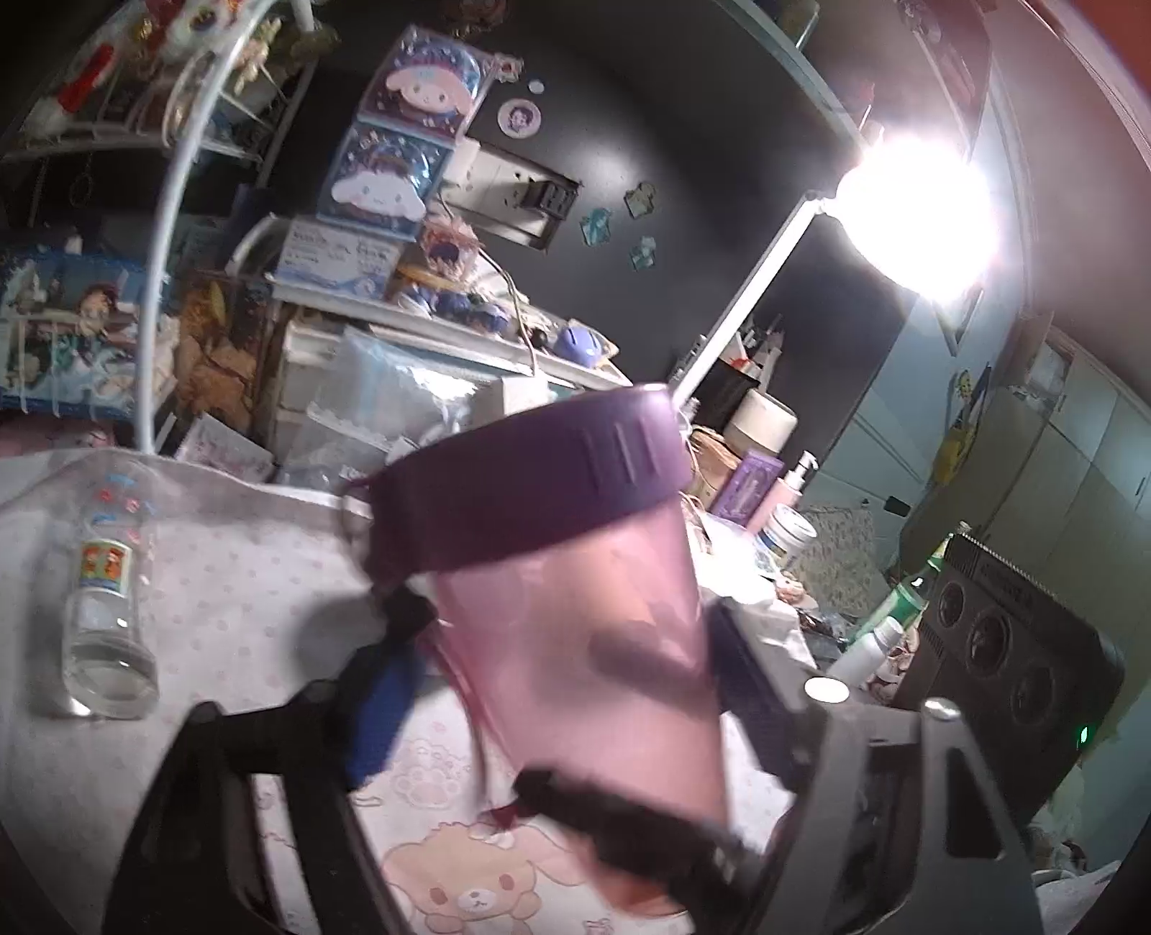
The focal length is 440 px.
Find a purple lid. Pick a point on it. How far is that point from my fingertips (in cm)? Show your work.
Where the fingertips would meet: at (571, 599), depth ≈ 13.1 cm
Purple lid: at (537, 478), depth ≈ 7.9 cm
Forward = object depth − fingertip depth = 7.9 − 13.1 = -5.2 cm
Right of the fingertips ≈ -0.6 cm
Down from the fingertips ≈ -3.6 cm
Total distance = √(forward² + right² + down²) = √((-5.2)² + (-0.6)² + (-3.6)²) = 6.4 cm
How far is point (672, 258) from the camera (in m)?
0.552
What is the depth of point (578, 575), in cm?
8.8
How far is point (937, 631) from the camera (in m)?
0.110
